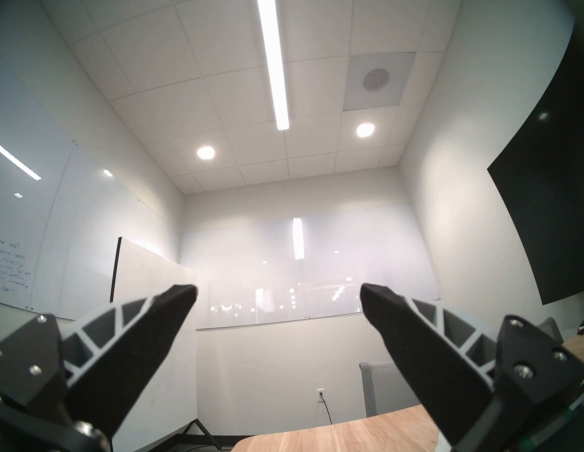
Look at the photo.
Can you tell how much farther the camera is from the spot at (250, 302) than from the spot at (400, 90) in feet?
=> 1.6 ft
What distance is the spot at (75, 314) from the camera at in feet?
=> 4.5 ft
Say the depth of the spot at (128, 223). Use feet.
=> 6.9 ft
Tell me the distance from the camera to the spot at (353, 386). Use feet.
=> 7.7 ft
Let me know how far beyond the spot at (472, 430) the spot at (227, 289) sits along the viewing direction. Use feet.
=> 9.2 ft
